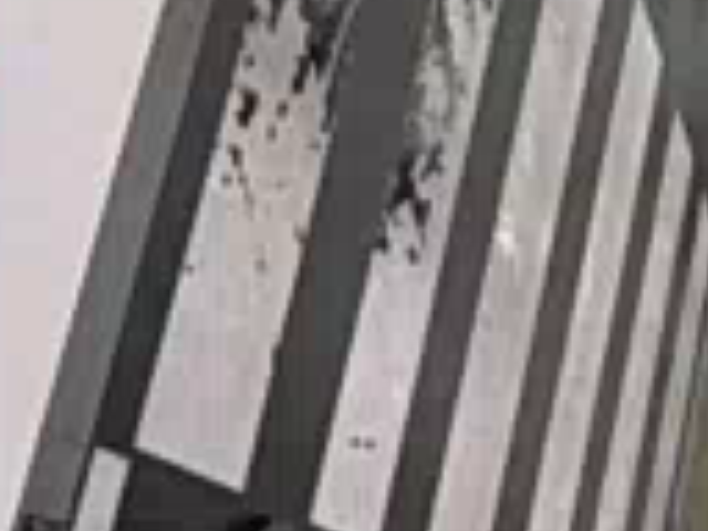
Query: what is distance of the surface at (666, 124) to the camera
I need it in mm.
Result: approximately 5319 mm
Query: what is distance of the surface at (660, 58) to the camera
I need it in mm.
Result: approximately 5106 mm
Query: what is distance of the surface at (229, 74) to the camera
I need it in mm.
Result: approximately 2072 mm
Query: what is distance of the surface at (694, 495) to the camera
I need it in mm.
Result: approximately 6898 mm
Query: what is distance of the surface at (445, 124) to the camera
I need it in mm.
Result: approximately 3035 mm
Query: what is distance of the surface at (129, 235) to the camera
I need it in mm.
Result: approximately 1837 mm
